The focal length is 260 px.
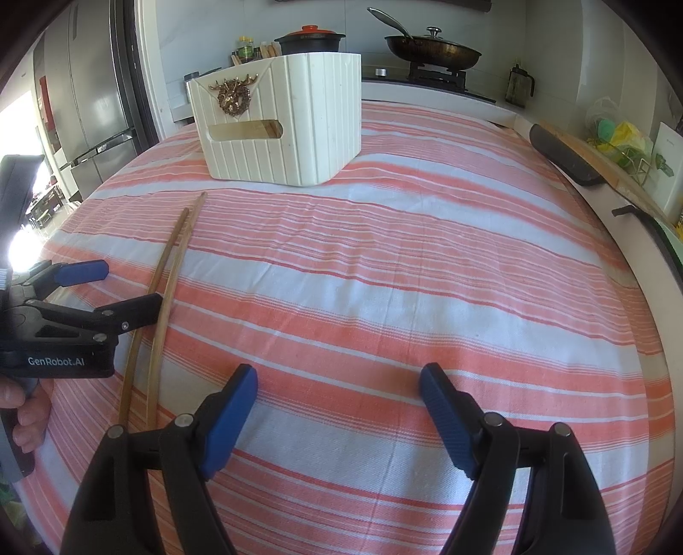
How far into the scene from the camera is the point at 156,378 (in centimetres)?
11.4

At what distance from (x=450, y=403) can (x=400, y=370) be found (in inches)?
1.52

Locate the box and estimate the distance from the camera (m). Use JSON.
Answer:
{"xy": [290, 132], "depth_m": 0.185}

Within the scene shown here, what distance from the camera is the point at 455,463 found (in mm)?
68

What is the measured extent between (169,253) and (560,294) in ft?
0.99

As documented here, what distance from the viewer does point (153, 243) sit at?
7.43 inches

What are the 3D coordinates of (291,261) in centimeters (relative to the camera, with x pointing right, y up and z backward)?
(-2.9, 2.1, -16.6)

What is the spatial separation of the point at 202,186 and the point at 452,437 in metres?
0.31

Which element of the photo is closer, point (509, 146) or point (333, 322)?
point (333, 322)

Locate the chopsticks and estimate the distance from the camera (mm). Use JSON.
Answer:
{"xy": [173, 273], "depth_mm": 163}

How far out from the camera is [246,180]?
0.796 feet

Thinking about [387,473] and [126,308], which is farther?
[126,308]

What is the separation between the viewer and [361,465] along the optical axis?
0.09m

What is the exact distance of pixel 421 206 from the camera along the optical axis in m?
0.20

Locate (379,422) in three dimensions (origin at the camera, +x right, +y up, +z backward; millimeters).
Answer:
(19, -55, -104)

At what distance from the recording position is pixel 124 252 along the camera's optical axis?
7.32 inches

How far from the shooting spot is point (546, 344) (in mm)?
119

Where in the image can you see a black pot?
(309,38)

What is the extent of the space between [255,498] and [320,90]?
0.26 m

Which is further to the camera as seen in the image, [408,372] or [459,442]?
[408,372]
